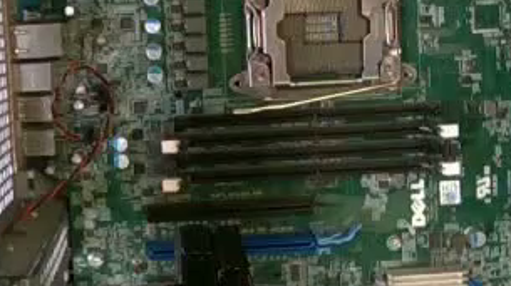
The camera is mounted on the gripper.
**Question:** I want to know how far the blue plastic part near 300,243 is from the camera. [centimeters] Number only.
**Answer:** 35.3

